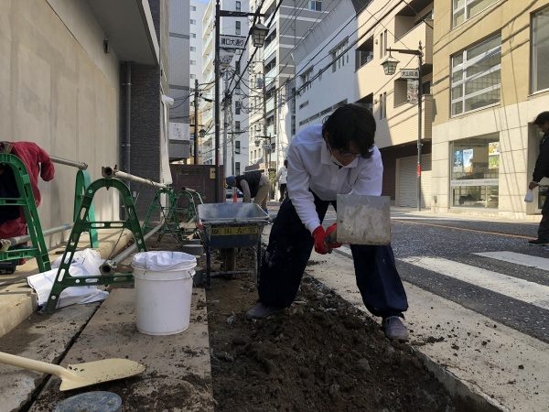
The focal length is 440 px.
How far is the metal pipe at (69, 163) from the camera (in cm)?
446.1
